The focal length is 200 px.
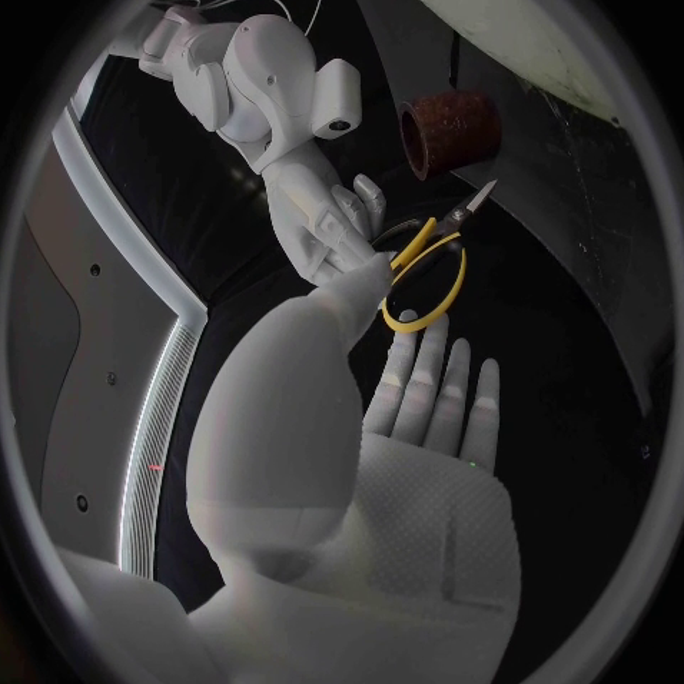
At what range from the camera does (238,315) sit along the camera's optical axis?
107.4 centimetres

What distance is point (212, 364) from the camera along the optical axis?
97.1 cm

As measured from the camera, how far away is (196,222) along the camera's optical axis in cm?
98.0

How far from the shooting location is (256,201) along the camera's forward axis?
37.82 inches

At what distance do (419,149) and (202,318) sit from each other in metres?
1.721

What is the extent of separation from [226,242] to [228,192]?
0.948 feet

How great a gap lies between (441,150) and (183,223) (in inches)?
59.80

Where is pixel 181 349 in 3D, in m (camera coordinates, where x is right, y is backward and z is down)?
(-1.169, -1.119, 0.045)

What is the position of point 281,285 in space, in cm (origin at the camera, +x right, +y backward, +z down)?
(-32.0, -97.3, -23.9)

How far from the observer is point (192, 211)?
92.5cm

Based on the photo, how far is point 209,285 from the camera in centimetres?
132.7

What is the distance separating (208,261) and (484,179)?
157.9 centimetres

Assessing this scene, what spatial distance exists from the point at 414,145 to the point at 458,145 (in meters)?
0.070

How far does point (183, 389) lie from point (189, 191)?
103.1 cm

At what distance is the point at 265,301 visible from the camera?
3.212 ft

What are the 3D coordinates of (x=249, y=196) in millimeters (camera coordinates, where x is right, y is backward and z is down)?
(-541, -938, -681)

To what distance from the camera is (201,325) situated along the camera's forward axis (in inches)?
52.50

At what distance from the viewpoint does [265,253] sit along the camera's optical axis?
3.862ft
